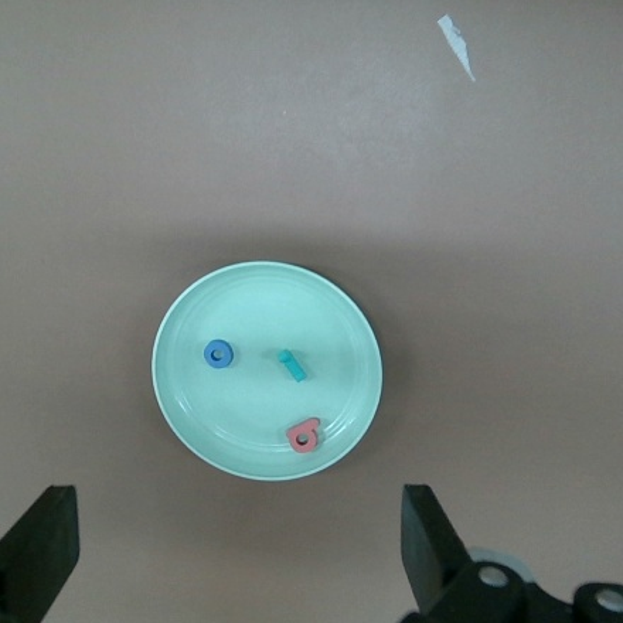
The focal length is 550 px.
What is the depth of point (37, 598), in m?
0.125
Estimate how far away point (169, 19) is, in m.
0.443
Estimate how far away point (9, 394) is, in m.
0.530
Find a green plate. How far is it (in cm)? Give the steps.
Position in the image: (232, 414)
Opposite edges: (153, 370), (381, 370)
Size in pixels = 381 - 153 = 228 px
Real size ≈ 19.7 cm
Distance from the camera = focal length × real size / size in pixels = 550 × 19.7 / 228 = 47.5 cm
